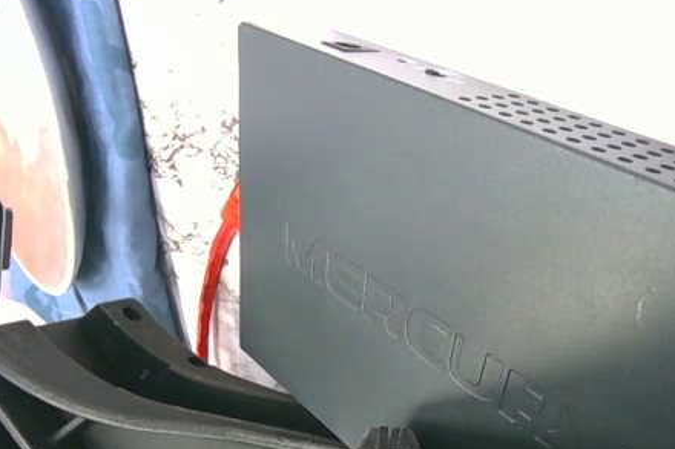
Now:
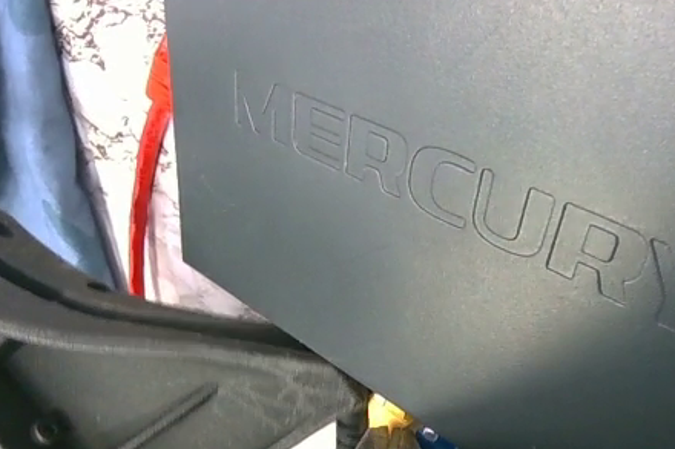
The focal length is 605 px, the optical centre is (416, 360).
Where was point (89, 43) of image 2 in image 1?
[171, 166]
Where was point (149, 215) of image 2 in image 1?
[214, 301]
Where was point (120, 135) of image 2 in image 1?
[191, 235]
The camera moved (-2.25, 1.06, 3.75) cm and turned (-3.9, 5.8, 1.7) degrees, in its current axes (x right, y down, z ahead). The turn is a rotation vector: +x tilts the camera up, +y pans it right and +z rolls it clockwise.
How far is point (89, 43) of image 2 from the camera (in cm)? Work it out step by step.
In image 1: (171, 166)
Lens distortion: small
Corrected for the turn = (171, 166) rotated by (3.9, -5.8, -1.7) degrees = (82, 117)
Parallax in y = 117 - 43 = 74 px
Pixels from centre = 117 - 360 = -243 px
Depth = (focal length · move down - pixels from centre · move ahead) / parallax = (605 · 1.06 - (-243) · 3.75) / 74 = (641.3 - (-911.25)) / 74 = 1552.55 / 74 = 21.0 cm
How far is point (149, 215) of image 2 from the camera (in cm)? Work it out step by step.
In image 1: (214, 301)
Lens distortion: small
Corrected for the turn = (214, 301) rotated by (3.9, -5.8, -1.7) degrees = (139, 263)
Parallax in y = 263 - 215 = 48 px
Pixels from centre = 263 - 360 = -97 px
Depth = (focal length · move down - pixels from centre · move ahead) / parallax = (605 · 1.06 - (-97) · 3.75) / 48 = (641.3 - (-363.75)) / 48 = 1005.05 / 48 = 20.9 cm
